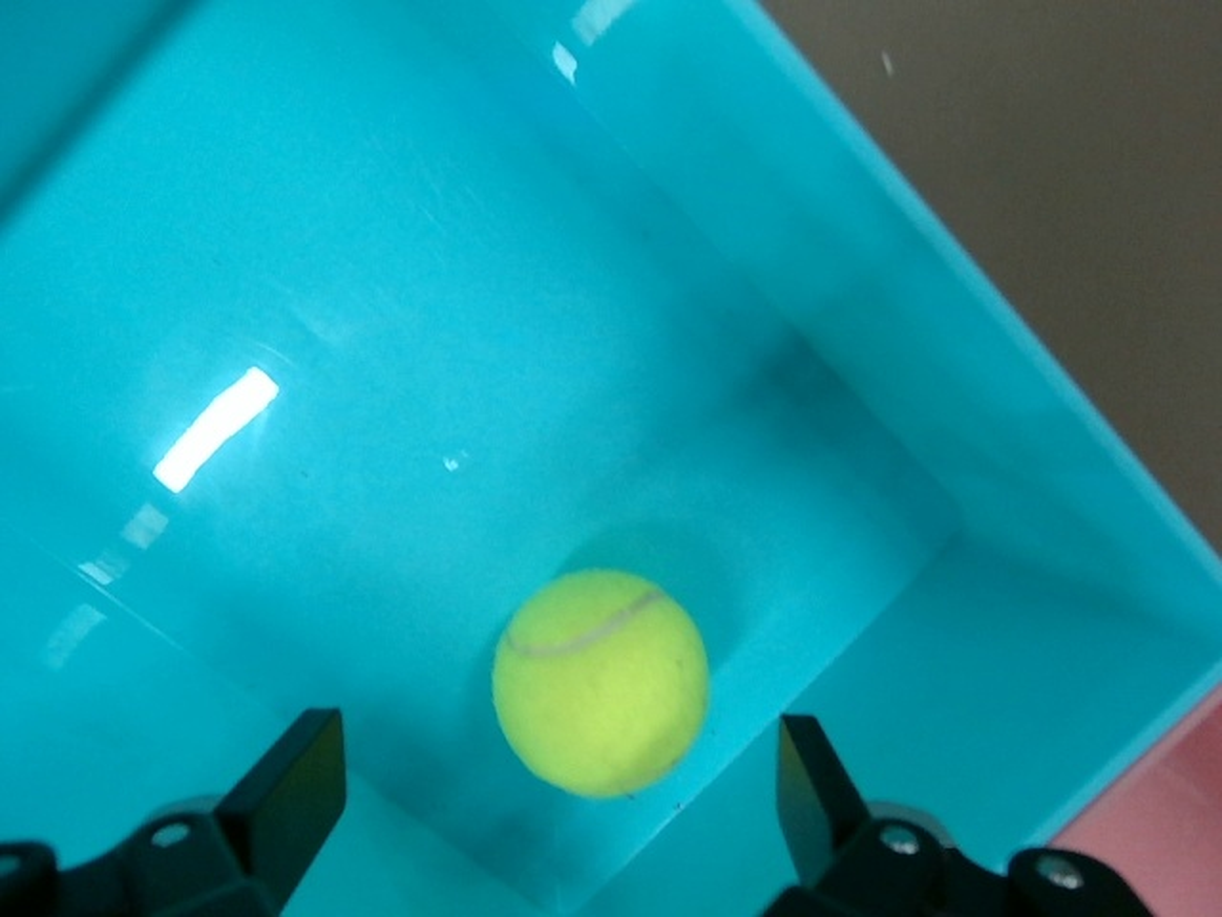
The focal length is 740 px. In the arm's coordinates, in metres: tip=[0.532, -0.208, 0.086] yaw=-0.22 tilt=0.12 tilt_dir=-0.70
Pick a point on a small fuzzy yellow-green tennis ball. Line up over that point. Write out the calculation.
Small fuzzy yellow-green tennis ball: at (600, 673)
Spot straight below the gripper: (556, 618)
Gap right in the image ≈ 0.012 m
Gap up in the image ≈ -0.013 m
Image right, in the arm's axes = (cos(yaw), sin(yaw)) = (cos(-0.22), sin(-0.22)) = (0.976, -0.218)
Image up, in the arm's axes = (-sin(yaw), cos(yaw)) = (0.218, 0.976)
Move = gap right * image right + gap up * image up = 0.012 * (0.976, -0.218) + (-0.013) * (0.218, 0.976) = (0.009, -0.015) m
Goal = tip + move = (0.532, -0.208) + (0.009, -0.015) = (0.541, -0.223) m
Length of the move = sqrt(0.009^2 + (-0.015)^2) = 0.017 m
Lined up already (within 0.02 m)? 0.017 < 0.02, so yes
